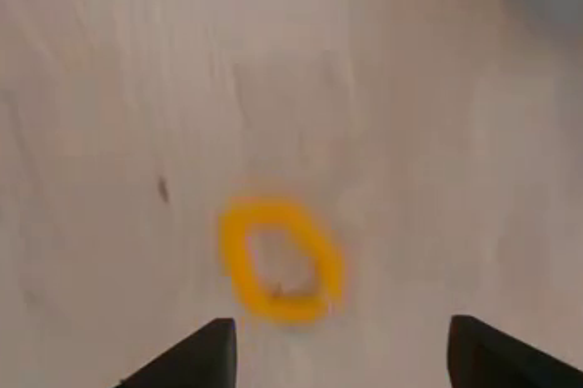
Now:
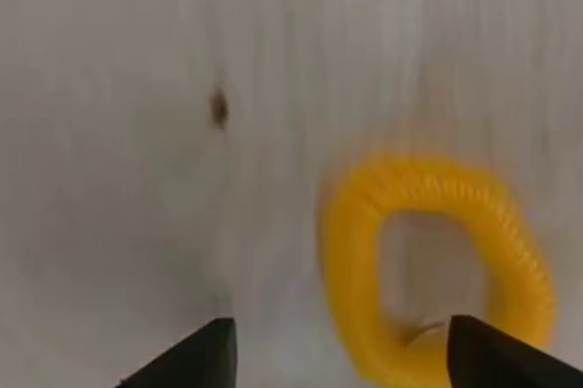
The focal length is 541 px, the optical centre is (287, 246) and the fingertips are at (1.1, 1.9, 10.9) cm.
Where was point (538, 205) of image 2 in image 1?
[324, 220]
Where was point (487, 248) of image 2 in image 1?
[301, 241]
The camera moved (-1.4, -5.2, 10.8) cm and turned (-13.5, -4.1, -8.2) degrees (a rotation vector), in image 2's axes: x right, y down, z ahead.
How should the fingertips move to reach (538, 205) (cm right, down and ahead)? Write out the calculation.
In image 1: (324, 220)
Lens distortion: small
Corrected for the turn = (324, 220) rotated by (13.5, 4.1, 8.2) degrees = (378, 97)
Disparity in x = 378 − 538 = -160 px
Pixels from centre = 378 − 287 = 91 px
Depth = (focal length × move right − pixels from centre × move ahead) / disparity = (541 × (-1.4) − 91 × 10.8) / (-160) = (-757.4 − 982.8) / (-160) = -1740.2 / (-160) = 10.9 cm
Right of the camera = (x − centre x) × depth / focal length = (538 − 287) × 10.9 / 541 = 5.1 cm
Down from the camera = (y − centre y) × depth / focal length = (205 − 246) × 10.9 / 541 = -0.8 cm
Offset = (right, down, depth) − fingertips = (5.1, -0.8, 10.9) − (1.1, 1.9, 10.9) = (4.0, -2.7, 0.0) cm
Between the fingers? no
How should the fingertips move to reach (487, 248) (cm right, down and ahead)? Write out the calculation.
In image 1: (301, 241)
Lens distortion: small
Corrected for the turn = (301, 241) rotated by (13.5, 4.1, 8.2) degrees = (351, 116)
Disparity in x = 351 − 487 = -136 px
Pixels from centre = 351 − 287 = 64 px
Depth = (focal length × move right − pixels from centre × move ahead) / disparity = (541 × (-1.4) − 64 × 10.8) / (-136) = (-757.4 − 691.2) / (-136) = -1448.6 / (-136) = 10.7 cm
Right of the camera = (x − centre x) × depth / focal length = (487 − 287) × 10.7 / 541 = 4.0 cm
Down from the camera = (y − centre y) × depth / focal length = (248 − 246) × 10.7 / 541 = 0.0 cm
Offset = (right, down, depth) − fingertips = (4.0, 0.0, 10.7) − (1.1, 1.9, 10.9) = (2.9, -1.9, -0.2) cm
Between the fingers? maybe
